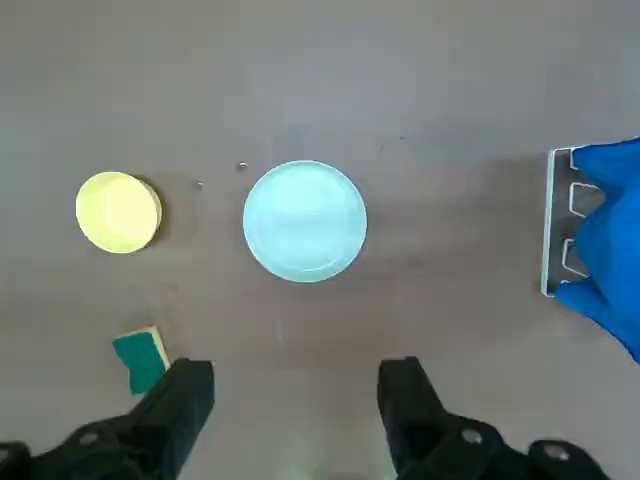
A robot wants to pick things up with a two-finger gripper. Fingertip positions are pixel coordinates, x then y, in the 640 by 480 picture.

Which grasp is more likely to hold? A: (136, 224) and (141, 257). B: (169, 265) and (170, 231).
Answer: A

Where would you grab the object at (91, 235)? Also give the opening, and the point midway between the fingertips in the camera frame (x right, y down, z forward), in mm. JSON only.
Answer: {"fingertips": [[121, 258], [122, 224]], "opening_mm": 55, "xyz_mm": [-311, -4, 595]}

